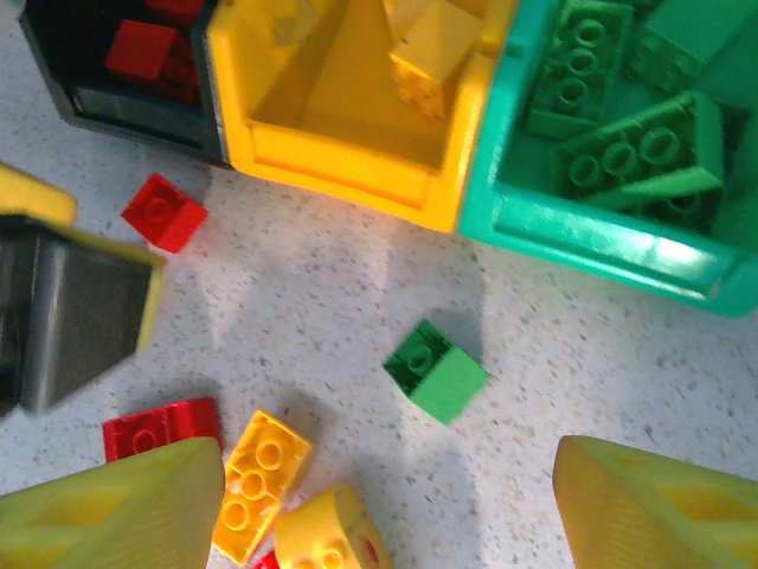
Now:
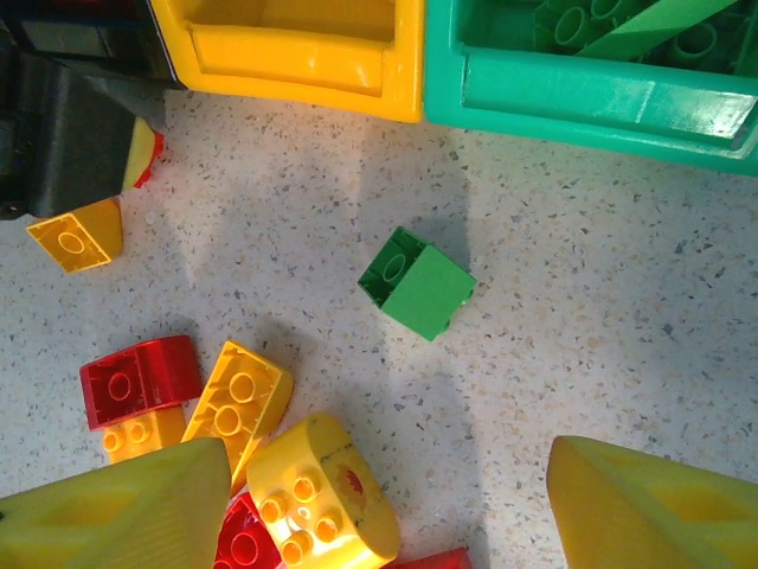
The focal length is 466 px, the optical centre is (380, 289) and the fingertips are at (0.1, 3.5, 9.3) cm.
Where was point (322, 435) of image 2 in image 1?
[346, 508]
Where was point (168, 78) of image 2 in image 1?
[217, 159]
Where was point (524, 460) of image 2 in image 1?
[520, 537]
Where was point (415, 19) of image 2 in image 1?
[463, 158]
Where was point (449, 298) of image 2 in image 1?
[466, 390]
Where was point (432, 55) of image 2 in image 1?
[473, 186]
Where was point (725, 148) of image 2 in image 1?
[702, 292]
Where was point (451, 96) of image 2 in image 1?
[483, 220]
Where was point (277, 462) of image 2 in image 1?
[306, 533]
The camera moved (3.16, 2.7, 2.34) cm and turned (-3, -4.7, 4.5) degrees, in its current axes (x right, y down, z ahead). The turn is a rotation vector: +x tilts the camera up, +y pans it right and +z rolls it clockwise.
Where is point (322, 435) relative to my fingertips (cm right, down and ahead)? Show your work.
Same point in image 1: (346, 508)
Lens distortion: small
Corrected for the turn = (346, 508) rotated by (3, 4.7, -4.5) degrees = (401, 479)
Parallax in x = 401 - 322 = 79 px
Pixels from centre = 401 - 380 = 21 px
Depth = (focal length · move right - pixels from centre · move ahead) / parallax = (466 · 3.16 - 21 · 2.34) / 79 = (1472.56 - 49.14) / 79 = 1423.42 / 79 = 18.0 cm
Right of the camera = (x - centre x) · depth / focal length = (322 - 380) · 18.0 / 466 = -2.2 cm
Down from the camera = (y - centre y) · depth / focal length = (435 - 289) · 18.0 / 466 = 5.6 cm
From the fingertips = (right, down, depth) - fingertips = (-2.2, 5.6, 18.0) - (0.1, 3.5, 9.3) = (-2.3, 2.1, 8.7) cm
Would closing now pinch that exact spot? no
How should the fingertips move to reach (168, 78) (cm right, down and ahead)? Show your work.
Same point in image 1: (217, 159)
Lens distortion: small
Corrected for the turn = (217, 159) rotated by (3, 4.7, -4.5) degrees = (246, 148)
Parallax in x = 246 - 168 = 78 px
Pixels from centre = 246 - 380 = -134 px
Depth = (focal length · move right - pixels from centre · move ahead) / parallax = (466 · 3.16 - (-134) · 2.34) / 78 = (1472.56 - (-313.56)) / 78 = 1786.12 / 78 = 22.9 cm
Right of the camera = (x - centre x) · depth / focal length = (168 - 380) · 22.9 / 466 = -10.4 cm
Down from the camera = (y - centre y) · depth / focal length = (78 - 289) · 22.9 / 466 = -10.4 cm
From the fingertips = (right, down, depth) - fingertips = (-10.4, -10.4, 22.9) - (0.1, 3.5, 9.3) = (-10.5, -13.9, 13.6) cm
Would closing now pinch that exact spot? no
